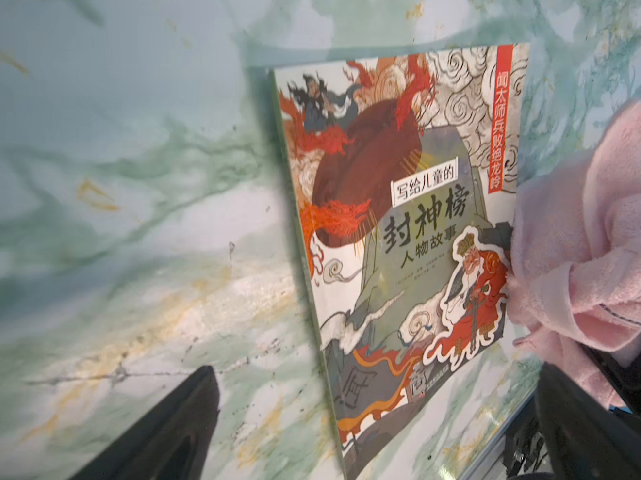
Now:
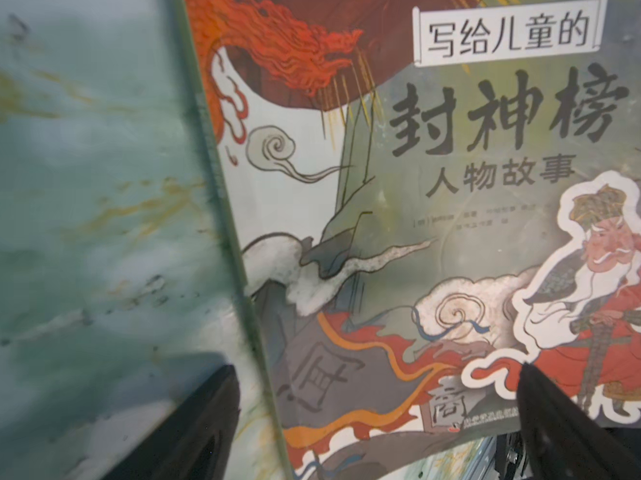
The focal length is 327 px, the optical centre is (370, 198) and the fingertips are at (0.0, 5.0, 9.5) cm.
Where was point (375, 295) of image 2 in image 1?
[380, 330]
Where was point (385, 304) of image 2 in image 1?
[385, 333]
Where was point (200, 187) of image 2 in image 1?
[296, 293]
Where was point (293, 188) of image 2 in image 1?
[342, 287]
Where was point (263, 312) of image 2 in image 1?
[329, 358]
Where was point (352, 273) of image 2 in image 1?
[369, 322]
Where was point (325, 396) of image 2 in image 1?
[358, 398]
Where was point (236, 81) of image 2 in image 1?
[319, 245]
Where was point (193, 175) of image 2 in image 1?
[293, 288]
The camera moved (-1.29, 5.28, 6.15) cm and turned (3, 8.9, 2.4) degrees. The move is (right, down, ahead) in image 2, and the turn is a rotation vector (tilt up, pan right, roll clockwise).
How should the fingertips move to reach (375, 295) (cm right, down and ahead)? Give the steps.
Same point in image 1: (380, 330)
Lens distortion: small, but non-square pixels can throw off triangulation
Estimated depth ≈ 10.6 cm
Right of the camera ≈ 0.2 cm
Down from the camera ≈ 2.9 cm
Offset = (right, down, depth) - fingertips = (0.2, 2.9, 10.6) - (0.0, 5.0, 9.5) = (0.2, -2.1, 1.1) cm
Would the fingertips close on that exact spot? no
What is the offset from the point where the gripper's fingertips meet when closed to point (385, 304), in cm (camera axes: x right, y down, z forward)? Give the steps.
Same point in image 1: (385, 333)
Lens distortion: small, but non-square pixels can throw off triangulation
Estimated depth ≈ 10.9 cm
Right of the camera ≈ 0.5 cm
Down from the camera ≈ 3.3 cm
Offset = (right, down, depth) - fingertips = (0.5, 3.3, 10.9) - (0.0, 5.0, 9.5) = (0.5, -1.7, 1.4) cm
Would the fingertips close on that exact spot? no
